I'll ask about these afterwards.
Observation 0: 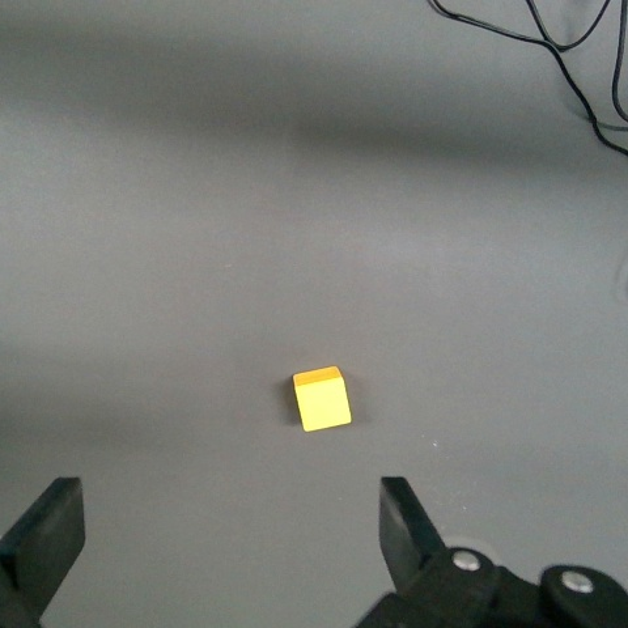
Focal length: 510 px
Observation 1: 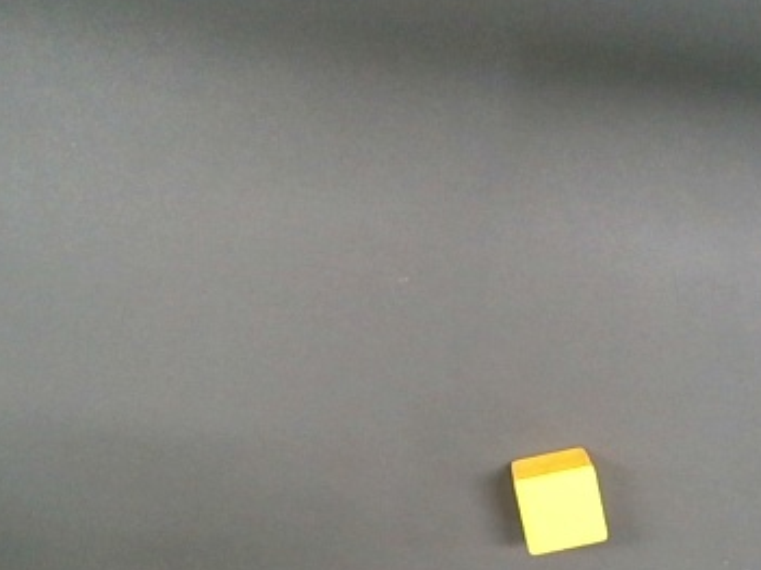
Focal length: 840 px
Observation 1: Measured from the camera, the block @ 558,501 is 517mm away.
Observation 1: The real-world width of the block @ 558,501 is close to 53mm.
